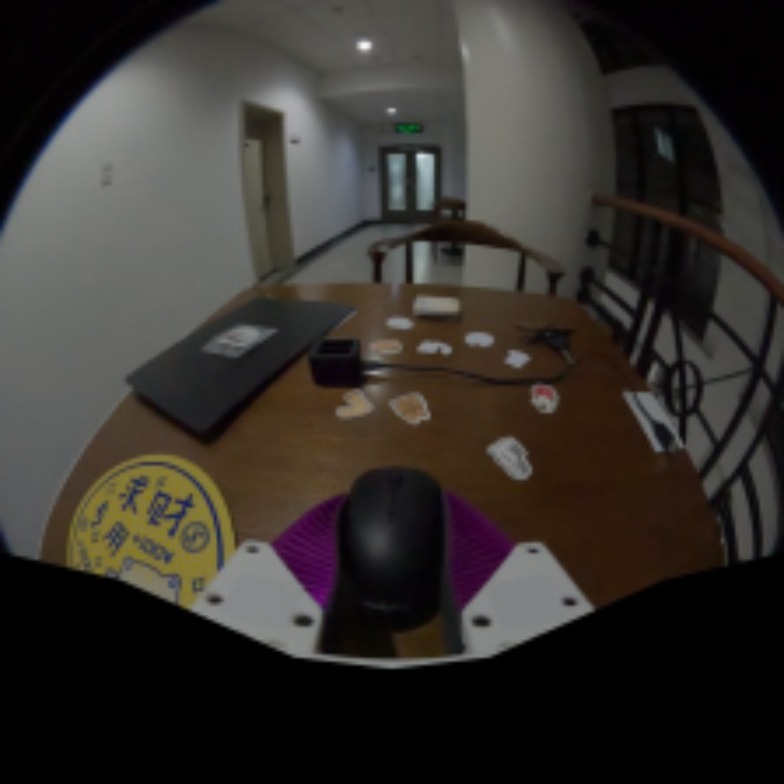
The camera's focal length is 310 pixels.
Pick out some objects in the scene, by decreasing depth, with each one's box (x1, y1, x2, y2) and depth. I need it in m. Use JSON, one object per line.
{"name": "wooden chair", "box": [368, 220, 567, 294], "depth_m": 1.070}
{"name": "paper sticker", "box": [203, 326, 276, 357], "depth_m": 0.379}
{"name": "paper sticker", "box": [504, 350, 532, 368], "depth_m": 0.353}
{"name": "black laptop", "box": [126, 298, 354, 441], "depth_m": 0.325}
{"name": "black charging dock", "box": [308, 340, 364, 388], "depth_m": 0.303}
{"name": "paper sticker", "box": [532, 385, 560, 413], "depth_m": 0.292}
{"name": "paper sticker", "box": [336, 388, 374, 420], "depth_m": 0.288}
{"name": "paper sticker", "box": [388, 392, 430, 424], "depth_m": 0.286}
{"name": "paper sticker", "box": [486, 438, 532, 480], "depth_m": 0.237}

